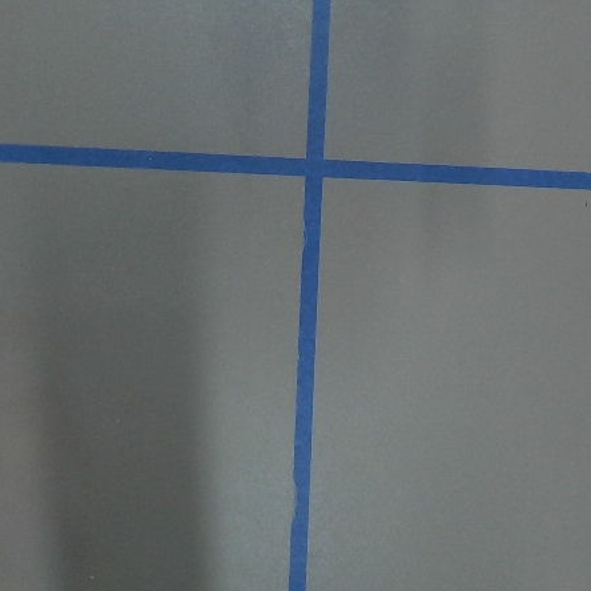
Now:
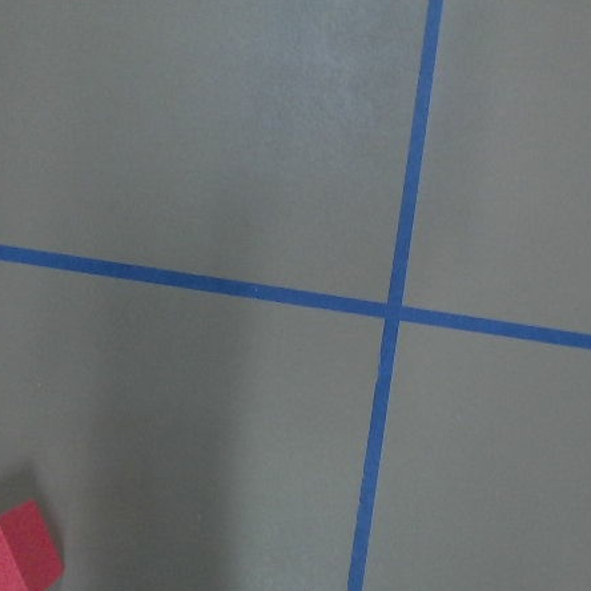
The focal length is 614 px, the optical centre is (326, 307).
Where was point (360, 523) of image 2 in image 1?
[300, 409]
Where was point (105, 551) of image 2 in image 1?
[19, 469]
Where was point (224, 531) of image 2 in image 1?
[148, 434]
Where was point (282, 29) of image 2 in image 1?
out of view
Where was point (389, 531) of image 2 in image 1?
[334, 414]
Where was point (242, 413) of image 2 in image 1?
[152, 301]
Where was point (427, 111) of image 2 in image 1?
out of view
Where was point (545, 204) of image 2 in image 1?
out of view
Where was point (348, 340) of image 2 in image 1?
[264, 205]
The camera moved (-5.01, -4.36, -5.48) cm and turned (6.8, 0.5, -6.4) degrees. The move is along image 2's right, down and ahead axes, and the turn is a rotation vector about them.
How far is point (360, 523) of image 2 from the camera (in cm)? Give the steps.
In image 1: (300, 409)
Lens distortion: small
With the camera's turn undone = (300, 409) rotated by (-6.8, -0.5, 6.4) degrees = (278, 482)
Shift in x = 278 - 360 = -82 px
Pixels from centre = 278 - 326 = -48 px
Depth = (focal length × move right - pixels from centre × move ahead) / shift = (614 × (-5.01) - (-48) × (-5.48)) / (-82) = (-3076.14 - 263.04) / (-82) = -3339.18 / (-82) = 40.7 cm
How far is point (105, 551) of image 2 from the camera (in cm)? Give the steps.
In image 1: (19, 469)
Lens distortion: small
With the camera's turn undone = (19, 469) rotated by (-6.8, -0.5, 6.4) degrees = (-20, 513)
Shift in x = -20 - 105 = -125 px
Pixels from centre = -20 - 326 = -346 px
Depth = (focal length × move right - pixels from centre × move ahead) / shift = (614 × (-5.01) - (-346) × (-5.48)) / (-125) = (-3076.14 - 1896.08) / (-125) = -4972.22 / (-125) = 39.8 cm
